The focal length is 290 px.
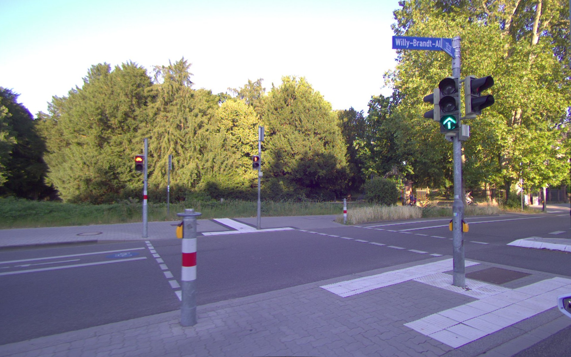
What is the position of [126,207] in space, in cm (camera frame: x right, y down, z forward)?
(-812, 128, 1475)

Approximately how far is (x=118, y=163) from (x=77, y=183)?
3.92m

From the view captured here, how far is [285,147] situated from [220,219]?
20516mm

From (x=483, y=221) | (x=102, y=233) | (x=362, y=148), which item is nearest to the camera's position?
(x=102, y=233)

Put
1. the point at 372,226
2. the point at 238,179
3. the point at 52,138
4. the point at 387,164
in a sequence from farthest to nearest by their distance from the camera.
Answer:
the point at 387,164 > the point at 52,138 > the point at 238,179 > the point at 372,226

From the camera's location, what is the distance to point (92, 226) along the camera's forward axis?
1167cm

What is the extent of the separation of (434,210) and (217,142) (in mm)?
21217

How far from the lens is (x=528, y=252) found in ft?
23.1

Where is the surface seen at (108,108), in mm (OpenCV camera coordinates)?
(-18014, -6984, 29362)

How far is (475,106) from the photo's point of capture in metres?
4.45

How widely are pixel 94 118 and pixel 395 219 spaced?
95.7ft

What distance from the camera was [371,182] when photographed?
32.2 m

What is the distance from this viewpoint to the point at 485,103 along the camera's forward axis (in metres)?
4.51

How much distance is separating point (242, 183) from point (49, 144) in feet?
83.9

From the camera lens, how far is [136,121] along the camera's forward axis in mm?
33938

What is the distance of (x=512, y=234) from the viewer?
9.92 meters

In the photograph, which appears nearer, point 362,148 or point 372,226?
point 372,226

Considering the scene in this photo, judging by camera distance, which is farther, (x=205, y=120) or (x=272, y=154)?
(x=272, y=154)

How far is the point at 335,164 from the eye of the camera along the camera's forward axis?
119 feet

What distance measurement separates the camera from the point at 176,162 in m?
31.8

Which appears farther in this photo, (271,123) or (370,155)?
(370,155)

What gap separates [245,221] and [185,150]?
2123 centimetres

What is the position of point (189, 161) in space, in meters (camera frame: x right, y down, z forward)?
(-10.61, -1.93, 31.54)
